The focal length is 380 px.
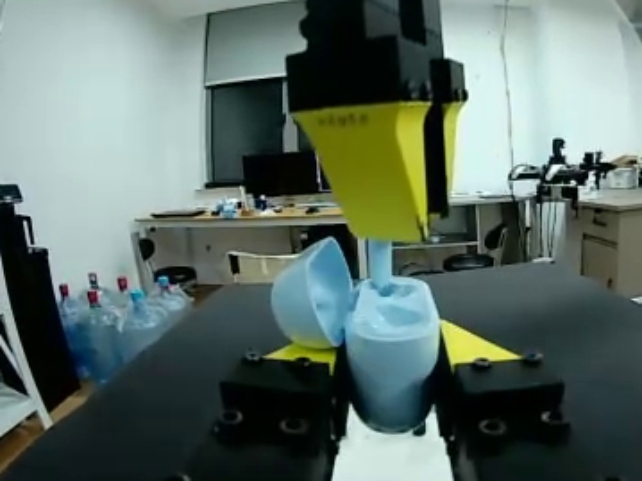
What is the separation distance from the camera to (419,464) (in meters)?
0.228

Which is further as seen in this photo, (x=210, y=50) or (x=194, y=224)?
(x=210, y=50)

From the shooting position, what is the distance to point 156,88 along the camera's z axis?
265.5 cm

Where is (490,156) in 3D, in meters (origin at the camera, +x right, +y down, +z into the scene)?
(1.273, -0.619, 2.578)

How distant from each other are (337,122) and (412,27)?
0.159 feet

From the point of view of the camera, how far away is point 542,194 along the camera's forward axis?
2028 millimetres

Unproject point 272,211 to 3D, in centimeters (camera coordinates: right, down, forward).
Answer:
(-31.0, -17.7, 239.8)

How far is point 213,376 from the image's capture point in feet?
1.281

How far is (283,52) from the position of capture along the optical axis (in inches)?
109.17

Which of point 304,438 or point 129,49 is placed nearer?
point 304,438

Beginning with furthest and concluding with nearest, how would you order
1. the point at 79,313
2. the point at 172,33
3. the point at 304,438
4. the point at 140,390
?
the point at 172,33 > the point at 79,313 > the point at 140,390 > the point at 304,438

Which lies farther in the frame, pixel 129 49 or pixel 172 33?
pixel 172 33

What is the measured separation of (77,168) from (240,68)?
5.244ft

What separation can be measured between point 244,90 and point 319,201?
1.193 metres

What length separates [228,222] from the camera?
2.283m

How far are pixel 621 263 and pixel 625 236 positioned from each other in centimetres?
13.2

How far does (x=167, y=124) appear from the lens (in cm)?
285.0

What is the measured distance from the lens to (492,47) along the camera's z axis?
2457 millimetres

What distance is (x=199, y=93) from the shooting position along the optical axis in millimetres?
2919

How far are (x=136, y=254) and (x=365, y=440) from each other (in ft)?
8.543

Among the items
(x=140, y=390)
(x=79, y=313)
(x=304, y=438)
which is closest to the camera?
(x=304, y=438)

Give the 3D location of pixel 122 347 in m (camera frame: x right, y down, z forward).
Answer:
(-0.915, 0.509, 1.502)

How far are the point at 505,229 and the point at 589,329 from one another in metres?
1.658
